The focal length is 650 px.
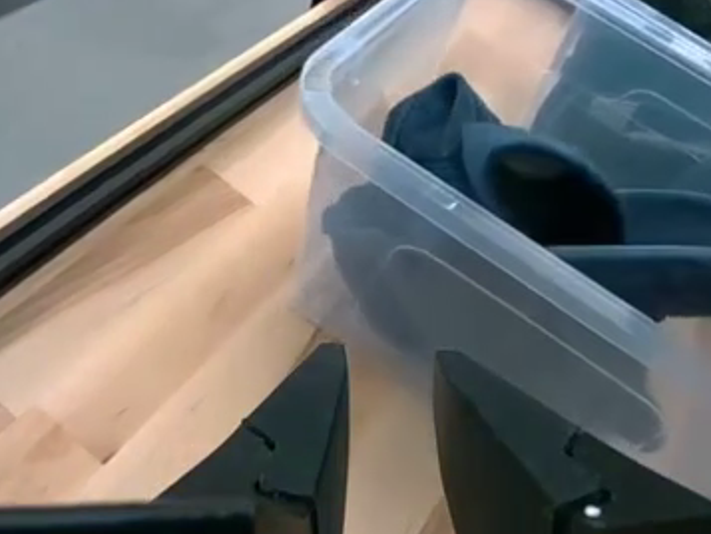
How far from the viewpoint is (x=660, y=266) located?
250 mm

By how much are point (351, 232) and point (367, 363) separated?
0.093 meters

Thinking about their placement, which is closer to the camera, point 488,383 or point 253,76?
point 488,383

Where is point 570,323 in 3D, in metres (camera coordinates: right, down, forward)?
(0.078, 0.021, 0.237)

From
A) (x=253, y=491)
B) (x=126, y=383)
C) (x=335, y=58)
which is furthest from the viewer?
(x=126, y=383)

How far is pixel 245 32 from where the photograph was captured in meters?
1.886

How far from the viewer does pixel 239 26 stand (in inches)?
74.46

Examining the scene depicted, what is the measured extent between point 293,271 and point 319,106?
14.0cm

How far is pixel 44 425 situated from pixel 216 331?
91 mm

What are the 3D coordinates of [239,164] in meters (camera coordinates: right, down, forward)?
(-0.073, -0.064, 0.402)

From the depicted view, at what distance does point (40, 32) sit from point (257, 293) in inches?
65.35

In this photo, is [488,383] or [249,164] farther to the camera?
[249,164]

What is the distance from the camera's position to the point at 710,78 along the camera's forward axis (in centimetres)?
34.4

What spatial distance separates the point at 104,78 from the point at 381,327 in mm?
1565

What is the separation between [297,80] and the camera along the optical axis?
45.9 cm

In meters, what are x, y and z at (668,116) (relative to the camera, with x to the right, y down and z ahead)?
(0.175, -0.084, 0.364)

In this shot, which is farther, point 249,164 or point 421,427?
point 249,164

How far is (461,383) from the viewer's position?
91 mm

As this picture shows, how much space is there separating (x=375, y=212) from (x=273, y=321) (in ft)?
0.362

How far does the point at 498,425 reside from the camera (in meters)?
0.078

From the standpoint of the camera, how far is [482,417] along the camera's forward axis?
80 mm

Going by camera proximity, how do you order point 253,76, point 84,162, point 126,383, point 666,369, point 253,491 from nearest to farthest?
point 253,491
point 666,369
point 126,383
point 84,162
point 253,76

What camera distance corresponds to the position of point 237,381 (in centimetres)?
32.3
